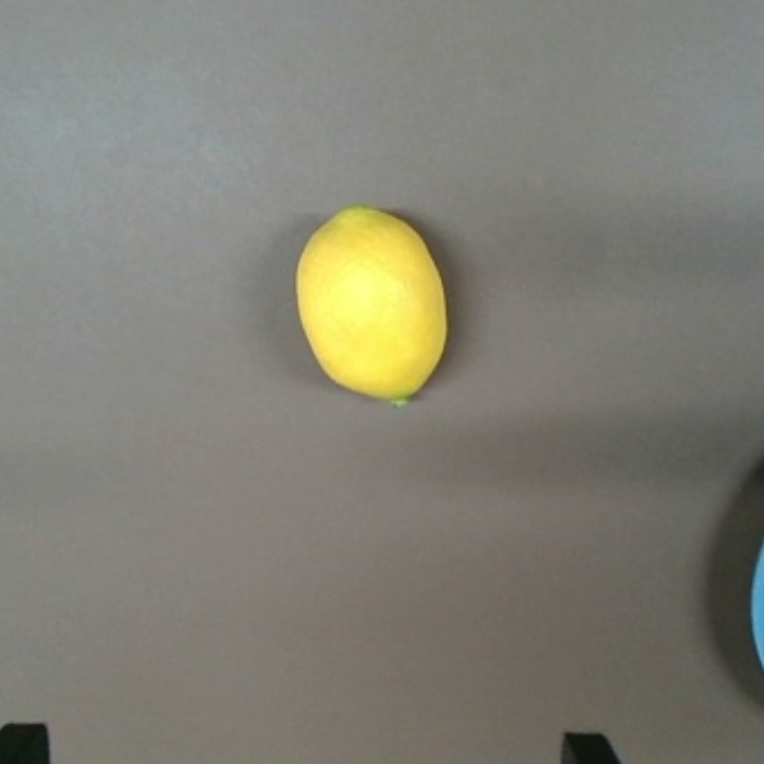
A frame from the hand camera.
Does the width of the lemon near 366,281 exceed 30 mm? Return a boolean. True
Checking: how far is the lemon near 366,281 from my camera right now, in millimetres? 366
